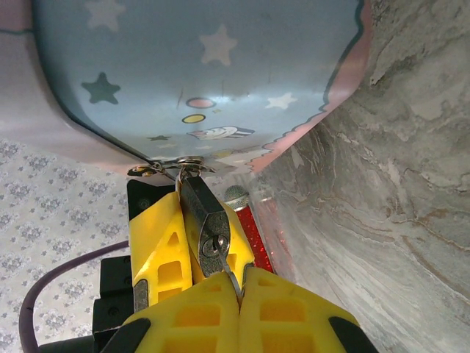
Question: If the gripper stays put, must the padlock at (208, 217) move to the right to align with it? Answer yes or no.
Answer: Yes

Question: Answer farther or closer: relative to the camera, which way must the tin at (220, 66) move to reach the padlock at (208, 217)?
Answer: farther

Question: In image coordinates, must the padlock at (208, 217) move up or down to reach the tin at (220, 66)?
Answer: up

